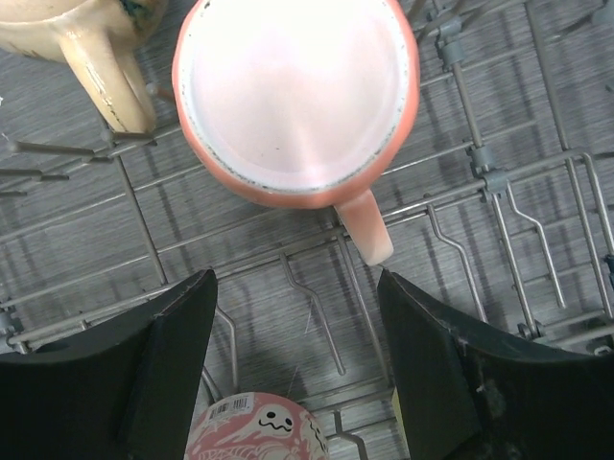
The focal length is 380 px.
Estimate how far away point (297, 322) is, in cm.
25.8
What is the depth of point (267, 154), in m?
0.12
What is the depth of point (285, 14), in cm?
11.1
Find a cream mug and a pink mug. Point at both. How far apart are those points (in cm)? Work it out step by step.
Cream mug: pixel (92, 35), depth ≈ 14.6 cm
Pink mug: pixel (297, 91), depth ≈ 11.5 cm
Gap in the image plane ≈ 8.7 cm
Depth gap = 14.6 - 11.5 = 3.1 cm
Straight-line distance = √(gap in the image plane² + depth gap²) = √(8.7² + 3.1²) = 9.2 cm
